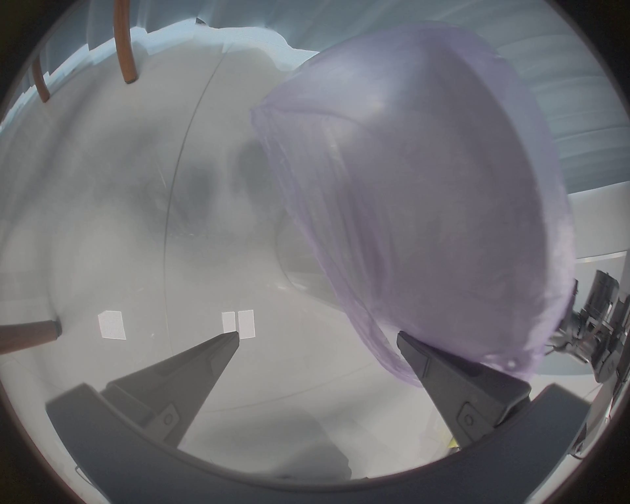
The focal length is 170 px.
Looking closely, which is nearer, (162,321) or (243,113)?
(162,321)

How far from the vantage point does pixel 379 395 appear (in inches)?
12.58

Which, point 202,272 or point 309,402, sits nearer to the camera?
point 202,272

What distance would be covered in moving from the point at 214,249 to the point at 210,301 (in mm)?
65

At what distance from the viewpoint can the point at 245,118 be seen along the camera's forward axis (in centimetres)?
22.9

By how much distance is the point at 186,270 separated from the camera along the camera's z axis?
0.179 m

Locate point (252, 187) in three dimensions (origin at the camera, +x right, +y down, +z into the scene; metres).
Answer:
(-0.090, -0.095, 0.229)

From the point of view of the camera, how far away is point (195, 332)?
17.5 centimetres

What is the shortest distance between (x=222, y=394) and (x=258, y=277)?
0.582 ft

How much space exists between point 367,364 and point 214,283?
324mm

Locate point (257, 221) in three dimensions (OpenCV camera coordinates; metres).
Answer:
(-0.080, -0.044, 0.230)

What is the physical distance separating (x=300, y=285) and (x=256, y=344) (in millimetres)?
105

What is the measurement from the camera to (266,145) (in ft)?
0.802

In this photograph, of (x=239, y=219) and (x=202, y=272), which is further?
(x=239, y=219)

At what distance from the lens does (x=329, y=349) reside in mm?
265

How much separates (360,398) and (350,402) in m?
0.028

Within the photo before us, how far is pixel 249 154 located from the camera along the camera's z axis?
230mm

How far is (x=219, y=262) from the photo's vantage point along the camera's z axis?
0.200 m

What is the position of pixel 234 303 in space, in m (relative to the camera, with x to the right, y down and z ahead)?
(-0.104, 0.066, 0.204)

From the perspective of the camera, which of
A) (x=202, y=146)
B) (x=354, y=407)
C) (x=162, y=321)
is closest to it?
(x=162, y=321)

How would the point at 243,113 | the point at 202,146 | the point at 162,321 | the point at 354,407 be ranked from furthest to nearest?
1. the point at 354,407
2. the point at 243,113
3. the point at 202,146
4. the point at 162,321

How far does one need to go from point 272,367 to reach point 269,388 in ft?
0.122

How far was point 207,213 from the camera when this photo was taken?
19.7 cm
